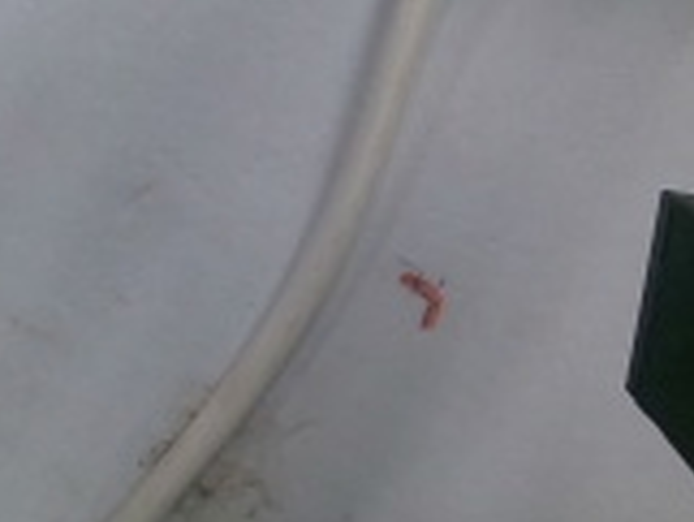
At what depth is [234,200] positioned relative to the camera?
18.0 cm

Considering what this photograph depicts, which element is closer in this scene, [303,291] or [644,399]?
[644,399]

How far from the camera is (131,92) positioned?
0.591 feet

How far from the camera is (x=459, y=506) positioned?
0.179 metres

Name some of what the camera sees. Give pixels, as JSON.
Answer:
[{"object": "cable", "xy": [368, 153]}]

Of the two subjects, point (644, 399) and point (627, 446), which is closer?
point (644, 399)

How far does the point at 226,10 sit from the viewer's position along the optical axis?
0.181m

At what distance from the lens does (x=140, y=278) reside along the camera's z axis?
7.05 inches

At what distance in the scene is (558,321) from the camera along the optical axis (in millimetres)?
181

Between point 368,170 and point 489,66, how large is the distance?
0.100 ft

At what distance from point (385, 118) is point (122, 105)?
51 millimetres

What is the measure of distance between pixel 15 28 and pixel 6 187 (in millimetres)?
32

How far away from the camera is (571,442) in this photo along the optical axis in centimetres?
18.0

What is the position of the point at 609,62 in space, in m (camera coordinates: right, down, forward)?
(0.048, -0.037, 0.183)

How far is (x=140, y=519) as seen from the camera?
176mm

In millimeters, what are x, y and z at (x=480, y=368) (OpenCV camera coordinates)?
(24, 20, 180)

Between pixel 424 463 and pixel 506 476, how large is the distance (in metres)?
0.015
